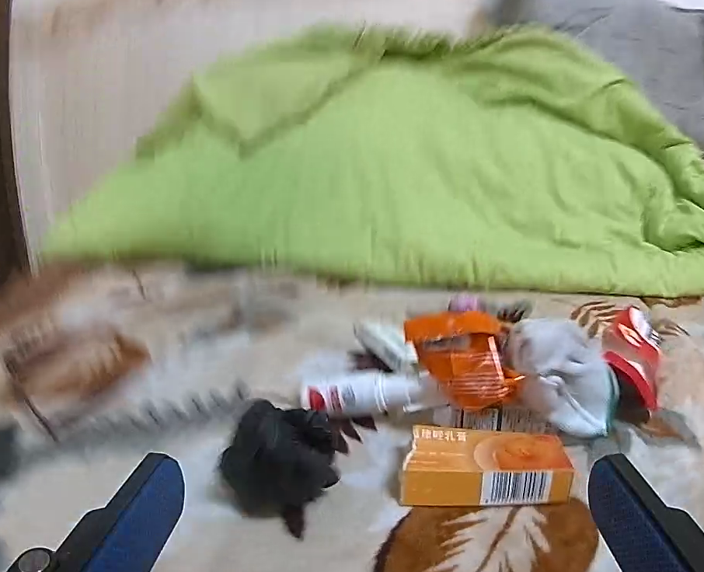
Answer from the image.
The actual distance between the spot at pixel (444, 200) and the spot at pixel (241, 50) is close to 61.1 centimetres.
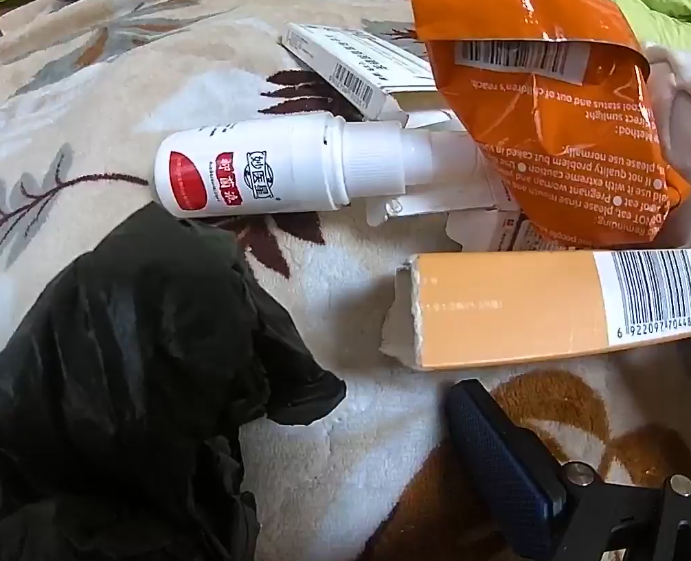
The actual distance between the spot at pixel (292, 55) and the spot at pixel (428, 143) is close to 14.0 centimetres.
